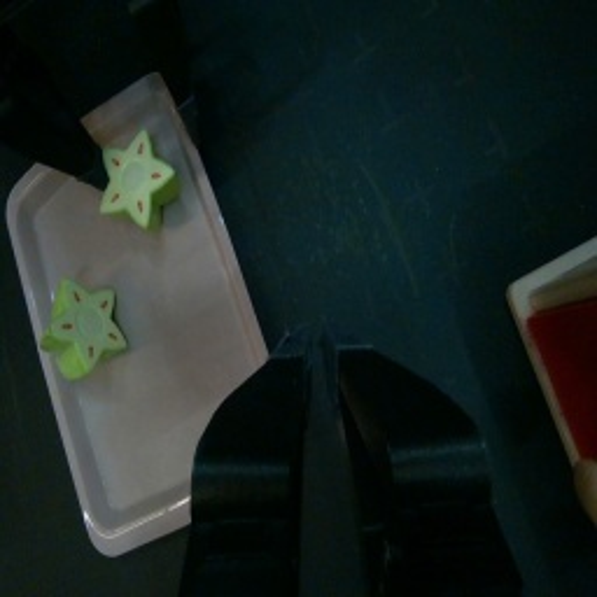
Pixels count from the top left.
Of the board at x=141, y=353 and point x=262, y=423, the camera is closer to point x=262, y=423.
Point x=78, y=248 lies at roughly two hundred fifty-eight millimetres from the camera.
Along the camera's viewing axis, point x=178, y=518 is two hundred sixteen millimetres out.
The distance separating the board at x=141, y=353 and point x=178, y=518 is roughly eighty-two millimetres.
